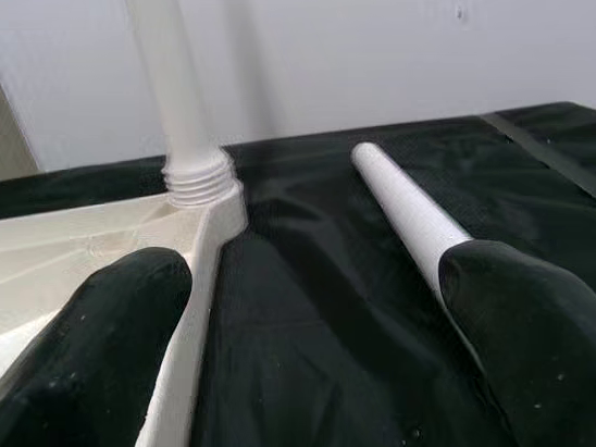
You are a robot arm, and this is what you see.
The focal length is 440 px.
The estimated depth of the surface at (498, 305) from the camera is 81 mm.
The actual distance between the surface at (187, 216) and the surface at (126, 363) is close to 311 mm.
The z-distance from the camera to the surface at (187, 216) is 373 mm.
Relative to the camera, the surface at (388, 410) sits at a depth of 213 mm.
In camera coordinates, the surface at (126, 363) has a depth of 70 mm.
From the camera's viewpoint, the closer of the surface at (301, 355) and the surface at (505, 301) is the surface at (505, 301).
The z-distance from the camera to the surface at (311, 215) is 415 mm.
